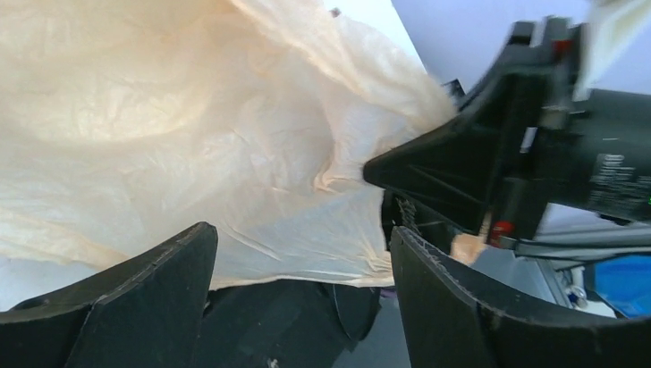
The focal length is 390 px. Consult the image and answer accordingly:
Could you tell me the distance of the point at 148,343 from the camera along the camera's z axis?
9.0 centimetres

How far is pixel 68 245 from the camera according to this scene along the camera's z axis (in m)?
0.26

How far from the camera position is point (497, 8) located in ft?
1.71

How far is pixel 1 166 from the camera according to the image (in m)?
0.24

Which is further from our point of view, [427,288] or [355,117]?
[355,117]

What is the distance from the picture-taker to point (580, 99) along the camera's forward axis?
157mm

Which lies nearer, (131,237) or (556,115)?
(556,115)

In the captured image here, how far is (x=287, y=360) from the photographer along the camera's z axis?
1.120 ft

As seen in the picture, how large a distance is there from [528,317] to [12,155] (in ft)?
0.99

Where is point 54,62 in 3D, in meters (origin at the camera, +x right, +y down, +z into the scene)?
(-0.193, -0.087, 0.269)

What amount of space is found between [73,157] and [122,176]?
0.110ft

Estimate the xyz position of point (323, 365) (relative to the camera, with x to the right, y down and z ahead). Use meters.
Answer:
(-0.002, 0.173, 0.364)

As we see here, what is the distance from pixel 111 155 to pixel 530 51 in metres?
0.27

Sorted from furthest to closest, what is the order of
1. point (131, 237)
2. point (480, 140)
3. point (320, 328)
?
1. point (320, 328)
2. point (131, 237)
3. point (480, 140)

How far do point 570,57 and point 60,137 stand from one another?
0.997 ft

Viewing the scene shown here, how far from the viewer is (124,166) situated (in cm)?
28.5

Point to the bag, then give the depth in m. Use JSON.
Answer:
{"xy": [161, 121], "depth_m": 0.307}

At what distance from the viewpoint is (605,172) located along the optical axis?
0.533ft
